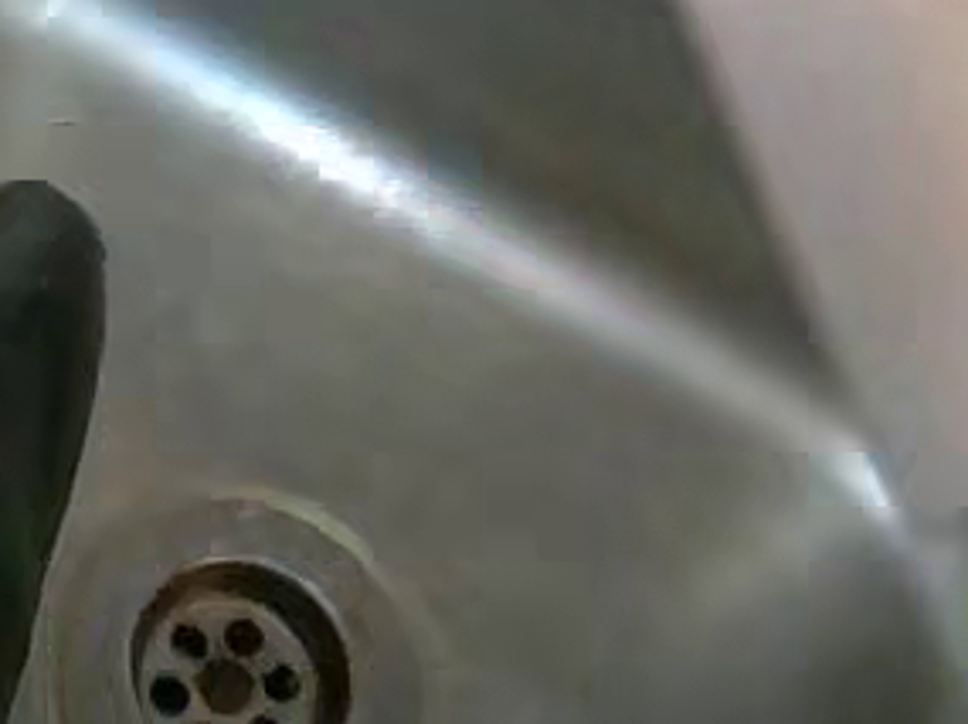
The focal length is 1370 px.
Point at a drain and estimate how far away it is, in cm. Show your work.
Pixel: (242, 671)
Edges: (134, 673), (348, 673)
Apparent size = 348 - 134 = 214 px
Real size ~ 5.0 cm
Distance = focal length * real size / apparent size = 1370 * 5.0 / 214 = 32.0 cm
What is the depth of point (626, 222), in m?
0.37
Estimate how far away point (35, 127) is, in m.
0.36
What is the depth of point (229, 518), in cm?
33.0
